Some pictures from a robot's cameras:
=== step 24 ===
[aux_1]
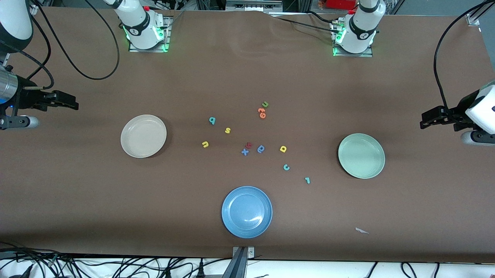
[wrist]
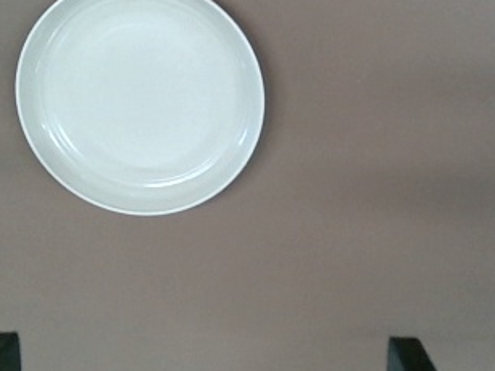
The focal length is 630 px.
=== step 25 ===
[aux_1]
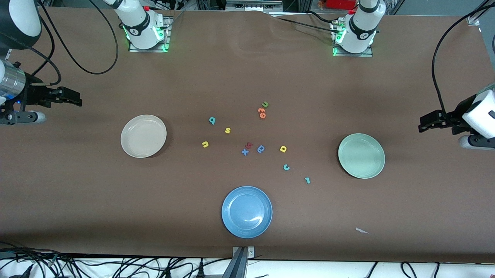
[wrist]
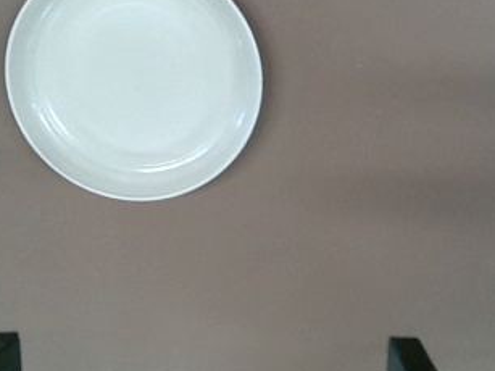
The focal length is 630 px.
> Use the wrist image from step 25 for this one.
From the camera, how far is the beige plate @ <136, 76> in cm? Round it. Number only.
50
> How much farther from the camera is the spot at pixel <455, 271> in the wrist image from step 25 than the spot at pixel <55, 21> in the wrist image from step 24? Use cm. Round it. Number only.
9
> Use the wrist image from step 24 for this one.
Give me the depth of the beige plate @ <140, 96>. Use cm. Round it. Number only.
52
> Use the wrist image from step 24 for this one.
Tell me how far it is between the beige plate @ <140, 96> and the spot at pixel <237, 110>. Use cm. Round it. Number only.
8
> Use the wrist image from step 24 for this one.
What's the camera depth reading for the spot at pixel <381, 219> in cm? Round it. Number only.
56
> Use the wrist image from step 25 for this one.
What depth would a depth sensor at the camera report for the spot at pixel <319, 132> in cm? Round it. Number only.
52
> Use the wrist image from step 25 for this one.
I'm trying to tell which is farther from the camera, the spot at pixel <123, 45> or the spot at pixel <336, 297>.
spot at pixel <336, 297>
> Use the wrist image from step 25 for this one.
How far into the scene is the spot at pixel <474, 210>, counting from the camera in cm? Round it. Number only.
54
